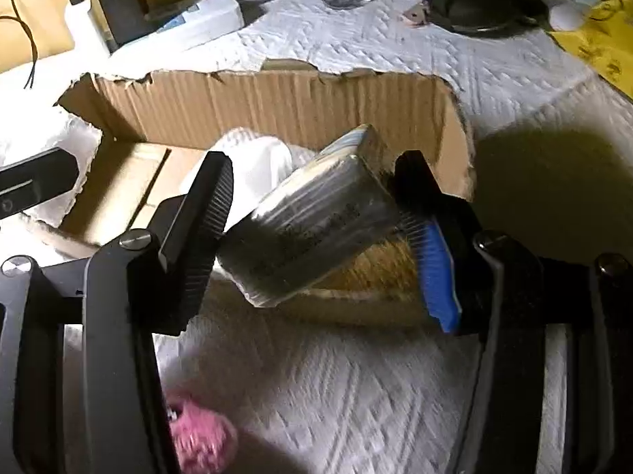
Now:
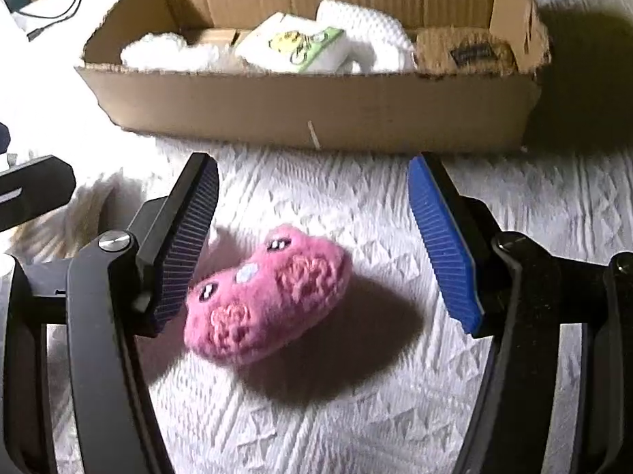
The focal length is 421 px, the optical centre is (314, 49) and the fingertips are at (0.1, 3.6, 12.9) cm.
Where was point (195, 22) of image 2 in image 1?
[128, 133]
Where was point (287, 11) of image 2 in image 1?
[214, 134]
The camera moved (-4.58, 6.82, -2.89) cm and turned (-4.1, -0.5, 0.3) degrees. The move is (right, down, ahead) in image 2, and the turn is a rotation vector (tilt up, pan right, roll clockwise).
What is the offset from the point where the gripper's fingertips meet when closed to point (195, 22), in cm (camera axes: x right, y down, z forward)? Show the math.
Same point in image 1: (128, 133)
Lens distortion: too large to triangulate
Estimated depth: about 33.9 cm
Right of the camera: about -9.9 cm
Down from the camera: about -2.3 cm
Offset = (right, down, depth) - fingertips = (-9.9, -2.3, 33.9) - (0.1, 3.6, 12.9) = (-10.0, -5.9, 21.0) cm
Between the fingers? no
